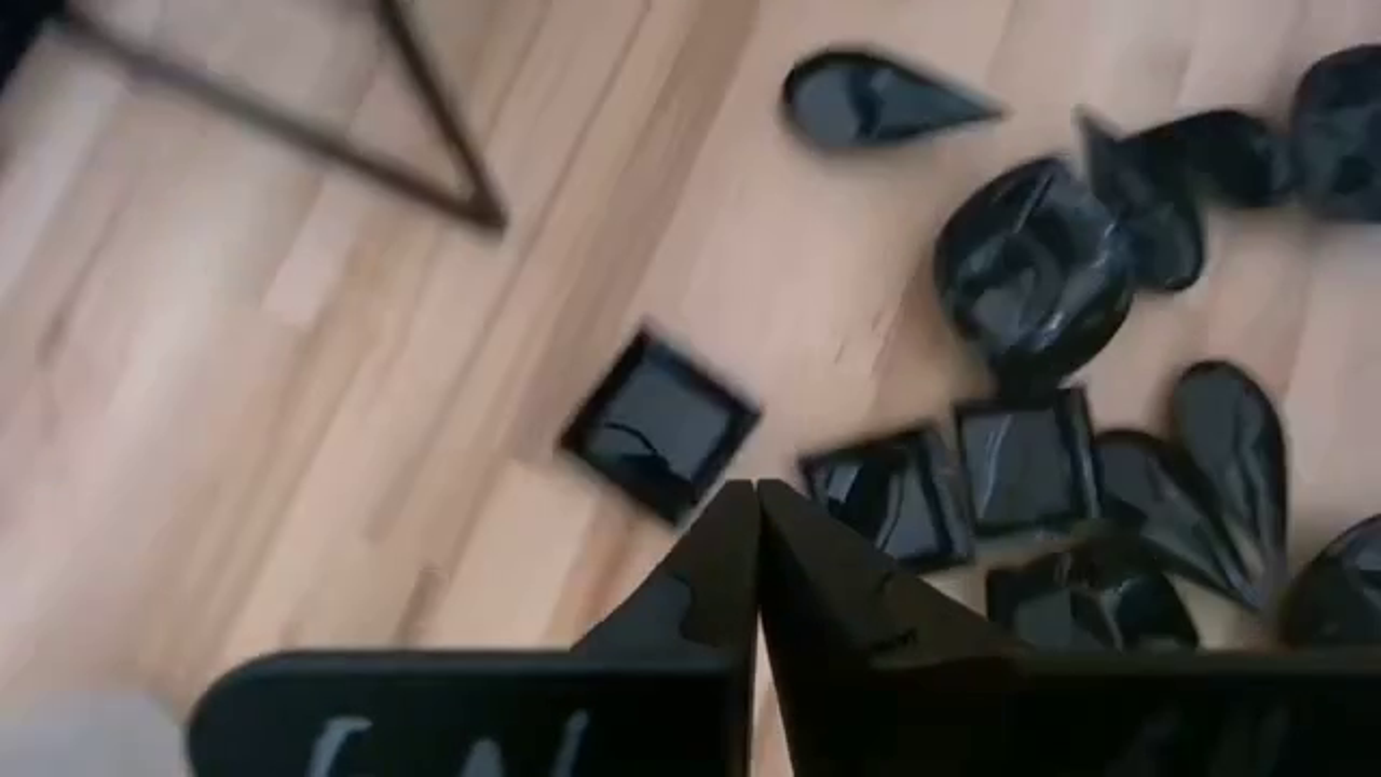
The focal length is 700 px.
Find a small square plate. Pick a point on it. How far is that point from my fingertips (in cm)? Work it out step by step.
Where the fingertips would meet: pixel (760, 517), depth ≈ 11.0 cm
Small square plate: pixel (663, 421), depth ≈ 28.8 cm
Forward = object depth - fingertip depth = 28.8 - 11.0 = 17.8 cm
Right of the fingertips ≈ -2.3 cm
Down from the fingertips ≈ -0.8 cm
Distance = √(forward² + right² + down²) = √(17.8² + (-2.3)² + (-0.8)²) = 18.0 cm
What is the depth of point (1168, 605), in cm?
28.6
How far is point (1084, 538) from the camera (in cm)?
29.5
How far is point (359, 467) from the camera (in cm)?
28.1
